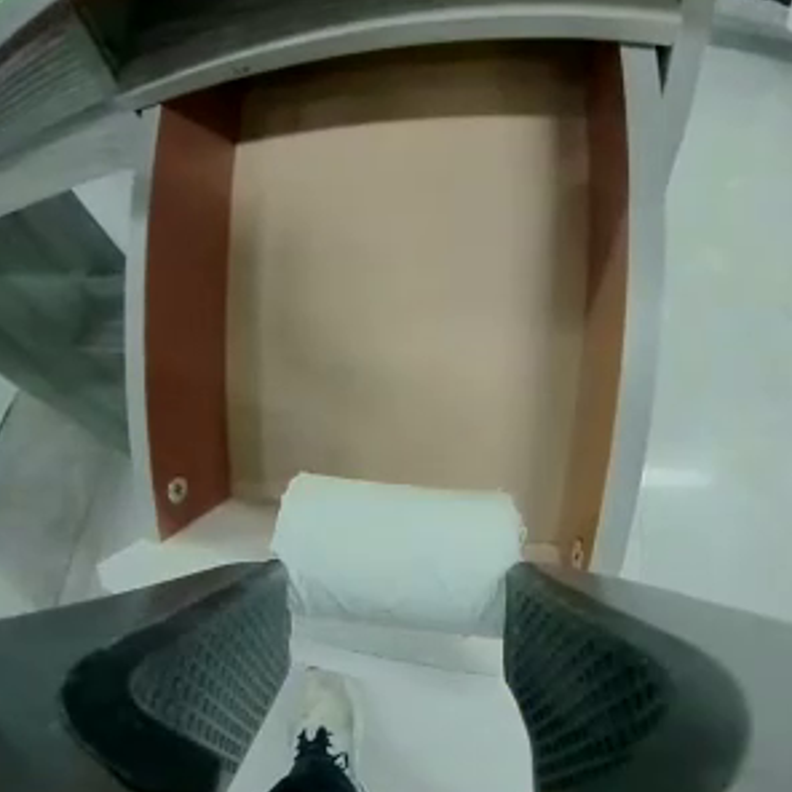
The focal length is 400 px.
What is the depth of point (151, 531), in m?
0.15
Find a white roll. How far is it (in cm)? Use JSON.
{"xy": [391, 552], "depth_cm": 7.9}
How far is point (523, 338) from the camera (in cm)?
16.3
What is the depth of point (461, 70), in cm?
15.5
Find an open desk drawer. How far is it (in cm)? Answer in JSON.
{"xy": [416, 274], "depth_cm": 17.0}
